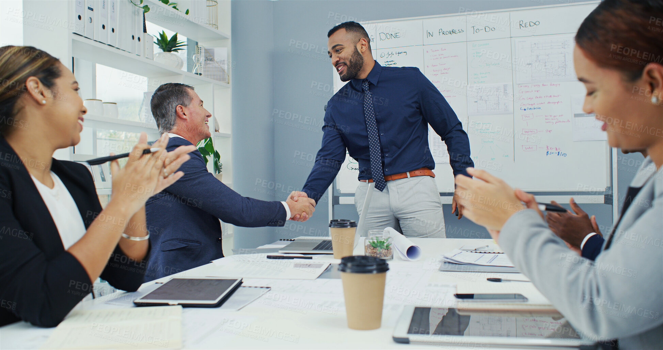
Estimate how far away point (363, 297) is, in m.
0.696
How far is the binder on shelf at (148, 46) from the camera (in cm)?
265.0
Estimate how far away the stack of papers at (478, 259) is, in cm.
127.2
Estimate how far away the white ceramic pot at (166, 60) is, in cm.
284.6
